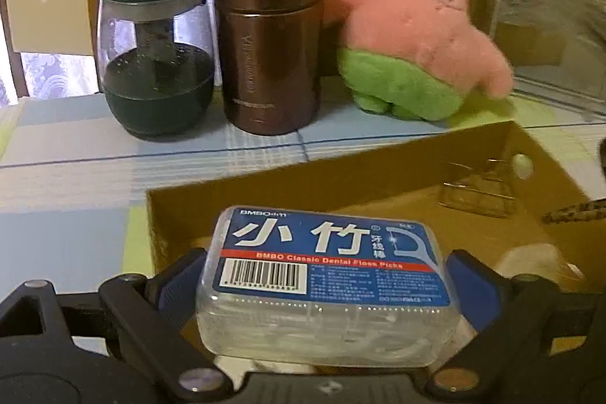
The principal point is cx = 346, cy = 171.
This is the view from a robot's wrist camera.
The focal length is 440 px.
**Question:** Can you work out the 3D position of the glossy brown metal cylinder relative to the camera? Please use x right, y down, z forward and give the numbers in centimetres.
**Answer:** (-5.7, -10.6, 39.4)

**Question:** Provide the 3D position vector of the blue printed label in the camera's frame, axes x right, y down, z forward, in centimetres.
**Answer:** (-0.1, 3.8, 12.7)

